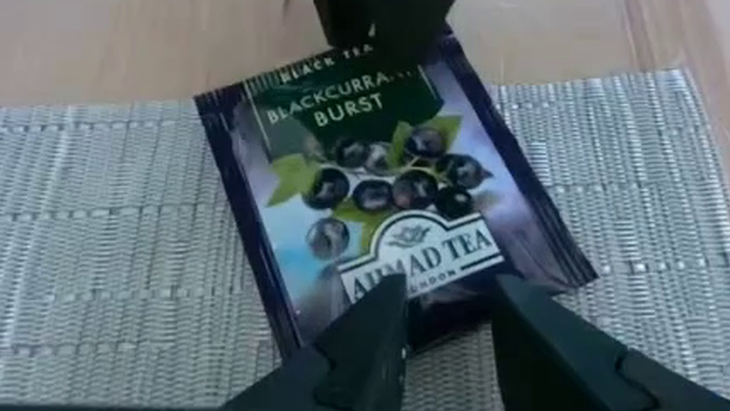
In this image, the depth of the dark blue blackcurrant tea sachet near [382, 185] is roughly 12.0 cm.
In this image, the depth of the spot at pixel [335, 104] is roughly 13.0 cm.
In this image, the depth of the grey woven mat near [43, 254] is roughly 12.3 cm.
In this image, the depth of the spot at pixel [52, 282] is roughly 12.0 cm.
In this image, the depth of the spot at pixel [28, 116] is roughly 14.0 cm.
